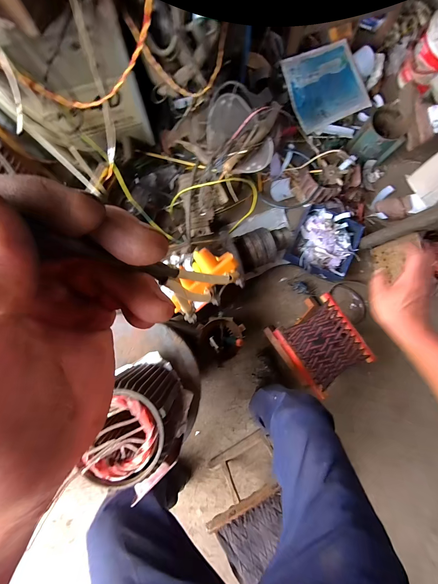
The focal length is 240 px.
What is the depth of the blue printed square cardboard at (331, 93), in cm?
103.9
